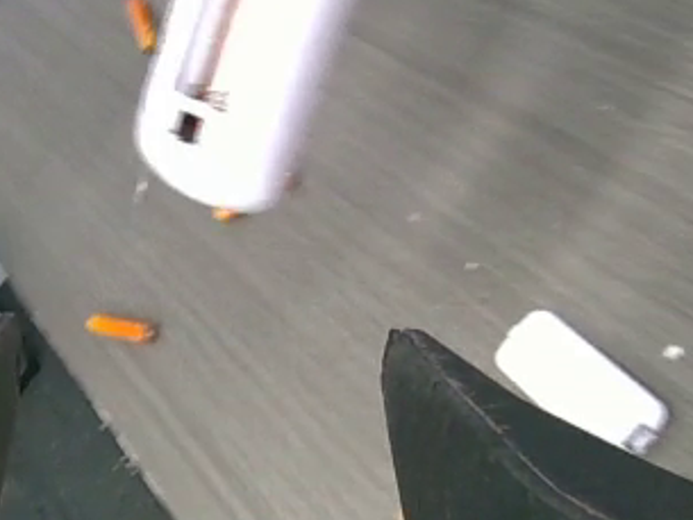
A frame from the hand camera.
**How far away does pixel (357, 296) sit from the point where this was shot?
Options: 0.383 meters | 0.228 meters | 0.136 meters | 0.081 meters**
0.383 meters

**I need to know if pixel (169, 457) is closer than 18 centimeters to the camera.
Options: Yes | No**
No

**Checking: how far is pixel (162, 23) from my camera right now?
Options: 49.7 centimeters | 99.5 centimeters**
49.7 centimeters

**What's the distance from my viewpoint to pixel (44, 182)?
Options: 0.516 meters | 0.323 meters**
0.516 meters

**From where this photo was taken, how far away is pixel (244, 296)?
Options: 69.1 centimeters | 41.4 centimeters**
41.4 centimeters

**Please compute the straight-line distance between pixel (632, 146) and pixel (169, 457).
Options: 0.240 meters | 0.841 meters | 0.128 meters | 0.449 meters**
0.240 meters

